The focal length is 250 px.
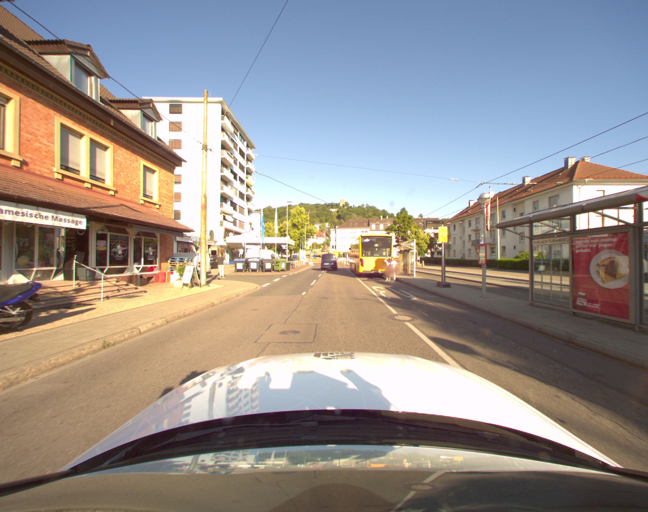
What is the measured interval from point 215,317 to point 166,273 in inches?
409

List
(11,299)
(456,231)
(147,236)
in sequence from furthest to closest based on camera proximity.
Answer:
(456,231), (147,236), (11,299)

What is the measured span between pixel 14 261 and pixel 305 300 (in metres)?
9.33

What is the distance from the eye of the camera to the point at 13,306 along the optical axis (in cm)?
493

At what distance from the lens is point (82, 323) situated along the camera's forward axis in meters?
5.84

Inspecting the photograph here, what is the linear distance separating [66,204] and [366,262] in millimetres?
15370

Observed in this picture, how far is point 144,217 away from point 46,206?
4.47 m

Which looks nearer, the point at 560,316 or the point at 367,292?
the point at 560,316

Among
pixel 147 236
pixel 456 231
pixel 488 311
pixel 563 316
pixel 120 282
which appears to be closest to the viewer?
pixel 563 316

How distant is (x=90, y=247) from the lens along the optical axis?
35.5 ft

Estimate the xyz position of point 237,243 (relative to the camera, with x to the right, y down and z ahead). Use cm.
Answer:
(-1488, -208, 4356)

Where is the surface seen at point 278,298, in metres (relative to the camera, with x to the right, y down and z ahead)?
(-1.76, 1.65, 9.84)

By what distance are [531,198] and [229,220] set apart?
44.3 meters

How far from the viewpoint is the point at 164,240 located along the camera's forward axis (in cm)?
1537

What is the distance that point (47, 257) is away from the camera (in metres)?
9.19

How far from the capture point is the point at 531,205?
3415cm

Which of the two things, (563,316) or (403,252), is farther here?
(403,252)

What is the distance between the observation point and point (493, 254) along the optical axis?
42430 mm

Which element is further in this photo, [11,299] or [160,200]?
[160,200]

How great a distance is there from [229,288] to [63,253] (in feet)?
20.1

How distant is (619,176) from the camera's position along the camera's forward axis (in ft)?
91.5

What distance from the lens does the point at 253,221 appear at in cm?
5240

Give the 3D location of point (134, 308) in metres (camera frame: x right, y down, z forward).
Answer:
(-5.52, 1.53, 7.47)
